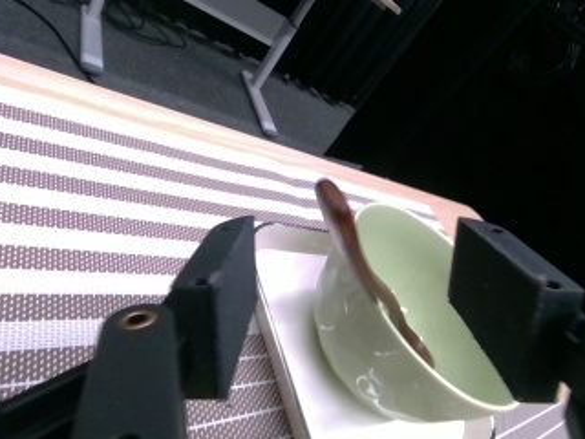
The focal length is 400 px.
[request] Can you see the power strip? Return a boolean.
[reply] False
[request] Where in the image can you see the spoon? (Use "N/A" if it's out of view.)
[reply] column 362, row 266
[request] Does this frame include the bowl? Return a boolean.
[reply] True
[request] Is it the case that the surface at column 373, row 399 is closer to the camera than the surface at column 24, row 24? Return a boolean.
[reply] True
